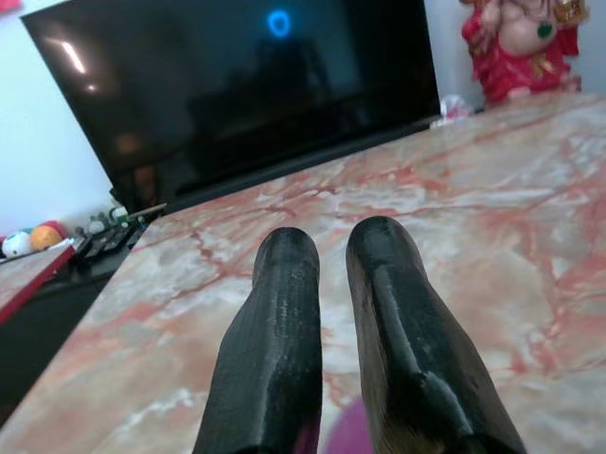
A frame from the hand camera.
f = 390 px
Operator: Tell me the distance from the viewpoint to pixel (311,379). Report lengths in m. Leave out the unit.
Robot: 0.061
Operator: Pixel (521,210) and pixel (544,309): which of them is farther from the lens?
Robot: pixel (521,210)
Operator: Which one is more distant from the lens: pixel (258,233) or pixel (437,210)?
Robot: pixel (258,233)
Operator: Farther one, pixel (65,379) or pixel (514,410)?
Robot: pixel (65,379)
